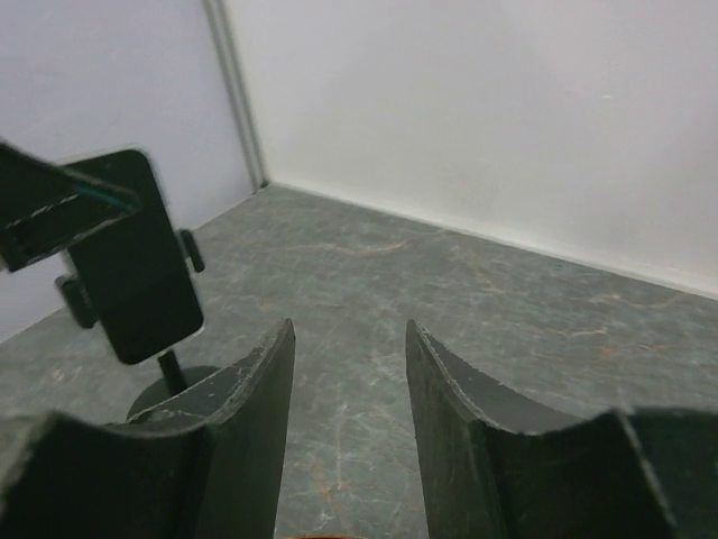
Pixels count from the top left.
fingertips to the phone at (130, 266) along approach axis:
5 inches
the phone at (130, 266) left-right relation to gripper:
Left
